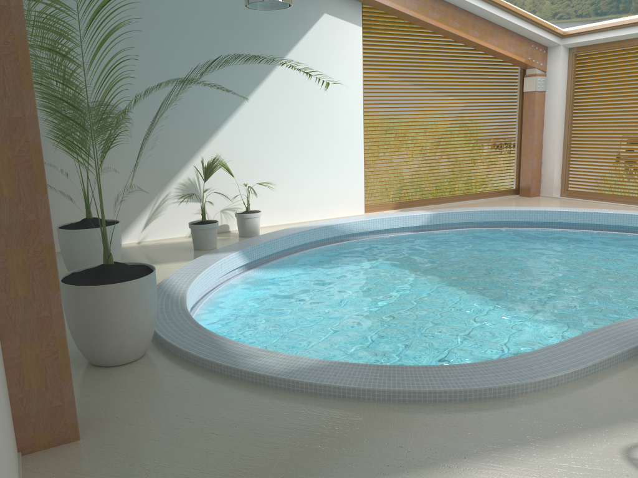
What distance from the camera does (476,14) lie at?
33.4 ft

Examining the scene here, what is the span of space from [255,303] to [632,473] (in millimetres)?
4140

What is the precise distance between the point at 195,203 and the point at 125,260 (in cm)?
171

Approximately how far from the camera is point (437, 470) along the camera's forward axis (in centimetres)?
267

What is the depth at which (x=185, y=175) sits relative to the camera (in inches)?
331

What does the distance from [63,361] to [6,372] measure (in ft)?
0.86

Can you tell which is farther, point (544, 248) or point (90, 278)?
point (544, 248)

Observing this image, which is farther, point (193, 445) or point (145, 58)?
point (145, 58)

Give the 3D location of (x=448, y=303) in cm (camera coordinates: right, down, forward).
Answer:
(139, 69, 591)

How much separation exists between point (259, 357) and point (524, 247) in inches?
227

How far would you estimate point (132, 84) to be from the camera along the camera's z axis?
7836 millimetres

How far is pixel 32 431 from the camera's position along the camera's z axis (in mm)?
2910

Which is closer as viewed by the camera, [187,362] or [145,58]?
[187,362]

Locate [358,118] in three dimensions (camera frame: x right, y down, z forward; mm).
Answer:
(697, -2123, 9731)

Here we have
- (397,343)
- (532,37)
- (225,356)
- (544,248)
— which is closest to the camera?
(225,356)

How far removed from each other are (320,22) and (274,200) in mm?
3030

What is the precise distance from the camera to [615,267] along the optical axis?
7081 mm

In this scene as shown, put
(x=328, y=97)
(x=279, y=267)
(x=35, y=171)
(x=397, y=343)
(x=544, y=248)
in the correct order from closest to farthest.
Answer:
(x=35, y=171) < (x=397, y=343) < (x=279, y=267) < (x=544, y=248) < (x=328, y=97)

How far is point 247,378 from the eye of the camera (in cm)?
366

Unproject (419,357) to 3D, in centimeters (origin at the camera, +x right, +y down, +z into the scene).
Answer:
(83, 98, 458)

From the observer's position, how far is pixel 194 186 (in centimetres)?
851

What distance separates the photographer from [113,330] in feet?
12.5

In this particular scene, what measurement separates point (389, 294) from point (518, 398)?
2.99 meters
